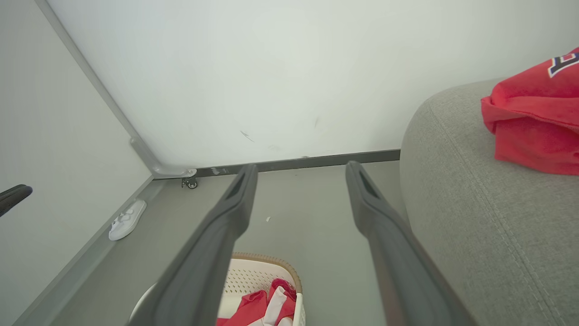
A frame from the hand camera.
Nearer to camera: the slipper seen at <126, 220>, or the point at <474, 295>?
Should be the point at <474, 295>.
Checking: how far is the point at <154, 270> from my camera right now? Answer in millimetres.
Close to 647 mm.
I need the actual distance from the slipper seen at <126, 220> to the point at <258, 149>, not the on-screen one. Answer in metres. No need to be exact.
0.54 m
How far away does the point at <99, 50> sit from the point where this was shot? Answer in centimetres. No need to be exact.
67 cm from the camera.
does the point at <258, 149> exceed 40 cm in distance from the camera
yes
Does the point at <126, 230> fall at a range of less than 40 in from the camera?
yes
